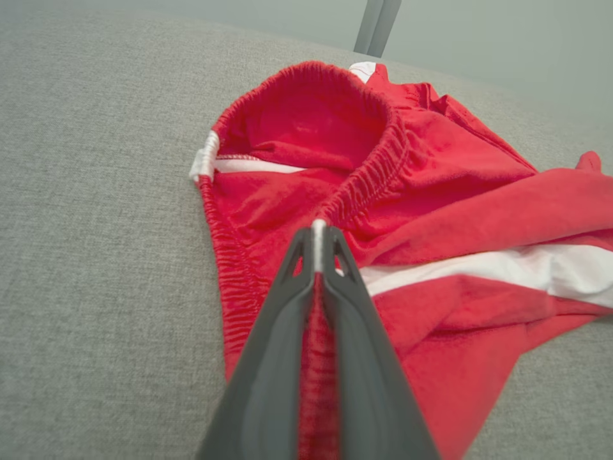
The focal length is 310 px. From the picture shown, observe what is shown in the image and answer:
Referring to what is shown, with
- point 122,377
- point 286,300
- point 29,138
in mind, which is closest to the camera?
point 286,300

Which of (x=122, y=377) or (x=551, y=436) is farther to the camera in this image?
(x=551, y=436)

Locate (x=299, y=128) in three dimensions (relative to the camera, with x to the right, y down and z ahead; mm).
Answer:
(-3, -57, 172)

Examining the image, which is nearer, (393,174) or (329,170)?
(393,174)

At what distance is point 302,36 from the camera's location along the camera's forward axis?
63.5cm

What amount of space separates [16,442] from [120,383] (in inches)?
1.33

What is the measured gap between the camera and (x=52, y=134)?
0.169 m

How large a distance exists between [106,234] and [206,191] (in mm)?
48

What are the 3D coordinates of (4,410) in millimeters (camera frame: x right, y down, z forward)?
(-100, 60, 101)

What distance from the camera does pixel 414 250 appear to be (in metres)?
0.131

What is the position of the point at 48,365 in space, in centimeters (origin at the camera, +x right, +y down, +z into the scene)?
(-9.2, 4.8, 11.0)

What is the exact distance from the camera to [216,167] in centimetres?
16.5

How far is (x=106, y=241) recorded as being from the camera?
139mm

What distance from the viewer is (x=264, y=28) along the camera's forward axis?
0.621 meters

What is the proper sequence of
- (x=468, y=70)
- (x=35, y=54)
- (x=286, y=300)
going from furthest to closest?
1. (x=468, y=70)
2. (x=35, y=54)
3. (x=286, y=300)

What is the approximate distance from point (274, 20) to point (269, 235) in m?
0.630

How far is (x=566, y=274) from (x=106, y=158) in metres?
0.247

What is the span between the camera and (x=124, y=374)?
0.114 meters

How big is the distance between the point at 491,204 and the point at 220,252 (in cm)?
12.8

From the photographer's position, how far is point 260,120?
0.553ft

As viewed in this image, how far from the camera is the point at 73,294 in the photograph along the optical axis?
4.89 inches

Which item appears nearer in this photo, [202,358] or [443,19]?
[202,358]

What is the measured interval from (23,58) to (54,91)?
0.058 m
